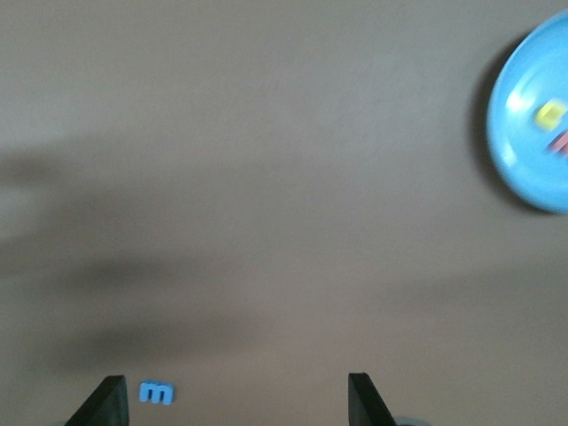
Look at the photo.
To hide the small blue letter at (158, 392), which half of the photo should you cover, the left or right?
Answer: Left.
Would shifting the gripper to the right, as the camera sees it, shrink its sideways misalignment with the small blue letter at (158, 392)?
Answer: No.
